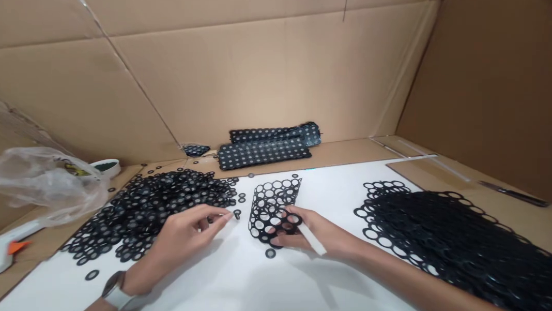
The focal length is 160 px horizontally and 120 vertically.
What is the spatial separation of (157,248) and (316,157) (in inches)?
19.45

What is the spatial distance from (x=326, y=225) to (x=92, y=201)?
57.7 centimetres

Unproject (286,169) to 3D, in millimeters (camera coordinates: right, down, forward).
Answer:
(28, 58, 512)

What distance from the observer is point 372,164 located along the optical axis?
20.72 inches

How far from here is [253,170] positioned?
1.685 ft

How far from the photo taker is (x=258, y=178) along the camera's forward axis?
0.481 meters

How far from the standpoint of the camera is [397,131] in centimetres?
68.0

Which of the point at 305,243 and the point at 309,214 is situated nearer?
the point at 305,243

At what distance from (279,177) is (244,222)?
0.191m

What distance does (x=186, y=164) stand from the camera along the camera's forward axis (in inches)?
22.53

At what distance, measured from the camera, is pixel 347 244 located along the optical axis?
0.233 meters

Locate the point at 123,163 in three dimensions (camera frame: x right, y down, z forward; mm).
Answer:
(-581, 39, 575)

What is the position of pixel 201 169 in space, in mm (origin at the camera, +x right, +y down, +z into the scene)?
(-256, 64, 538)

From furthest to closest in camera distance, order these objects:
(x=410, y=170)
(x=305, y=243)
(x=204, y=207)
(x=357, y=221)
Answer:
(x=410, y=170)
(x=357, y=221)
(x=204, y=207)
(x=305, y=243)

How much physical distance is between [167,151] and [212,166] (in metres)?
0.194

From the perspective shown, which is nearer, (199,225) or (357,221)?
(199,225)

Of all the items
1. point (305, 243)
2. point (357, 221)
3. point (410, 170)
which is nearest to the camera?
point (305, 243)

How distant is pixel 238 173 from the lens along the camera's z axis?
1.652 feet

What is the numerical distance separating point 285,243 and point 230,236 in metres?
0.123

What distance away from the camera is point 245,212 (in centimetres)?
36.8

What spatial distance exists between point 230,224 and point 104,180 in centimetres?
42.6

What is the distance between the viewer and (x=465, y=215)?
332 mm
